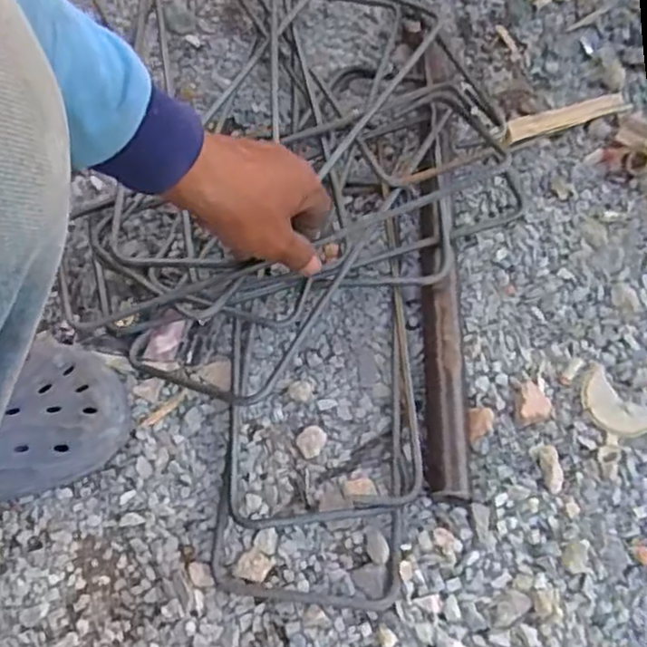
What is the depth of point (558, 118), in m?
0.648
